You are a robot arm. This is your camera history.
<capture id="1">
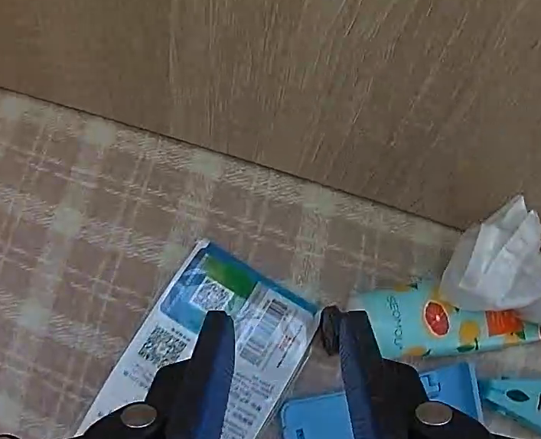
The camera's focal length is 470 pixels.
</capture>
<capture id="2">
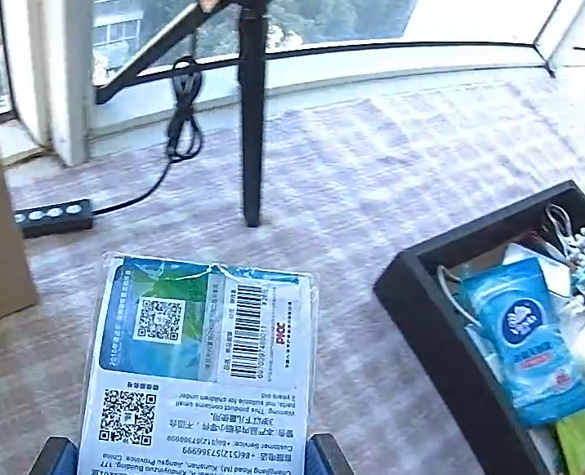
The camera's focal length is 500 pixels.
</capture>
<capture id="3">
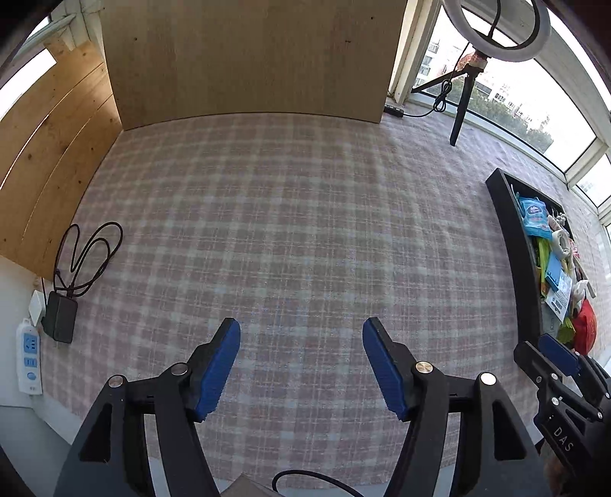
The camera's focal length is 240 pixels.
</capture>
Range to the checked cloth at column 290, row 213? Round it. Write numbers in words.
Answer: Twenty-eight centimetres
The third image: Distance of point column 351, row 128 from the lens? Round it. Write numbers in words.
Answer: Thirty-five centimetres
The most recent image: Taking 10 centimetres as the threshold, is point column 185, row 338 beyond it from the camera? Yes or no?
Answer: Yes
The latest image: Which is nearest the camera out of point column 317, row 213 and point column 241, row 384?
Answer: Point column 241, row 384
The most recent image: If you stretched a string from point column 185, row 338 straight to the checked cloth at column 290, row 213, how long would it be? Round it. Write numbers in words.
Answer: Nineteen centimetres
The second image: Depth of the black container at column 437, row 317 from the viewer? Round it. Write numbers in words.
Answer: Thirty-three centimetres
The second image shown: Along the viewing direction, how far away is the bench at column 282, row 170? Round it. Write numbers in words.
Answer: Forty-two centimetres
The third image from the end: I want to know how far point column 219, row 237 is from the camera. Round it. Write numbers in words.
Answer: Twenty-one centimetres
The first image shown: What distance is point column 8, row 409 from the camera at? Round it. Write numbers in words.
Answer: Eighteen centimetres
